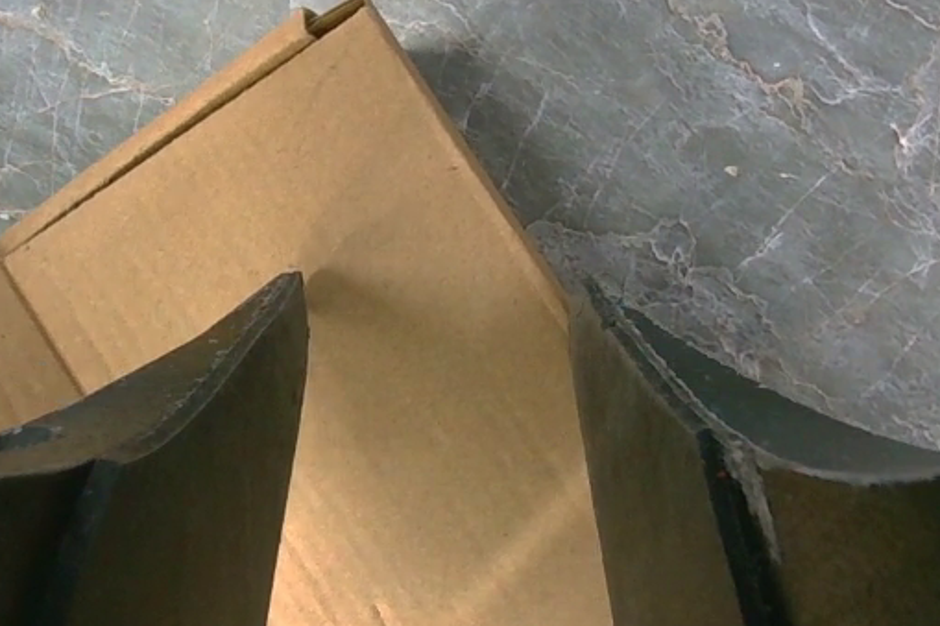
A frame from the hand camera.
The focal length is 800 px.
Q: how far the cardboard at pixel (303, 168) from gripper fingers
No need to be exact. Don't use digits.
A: three centimetres
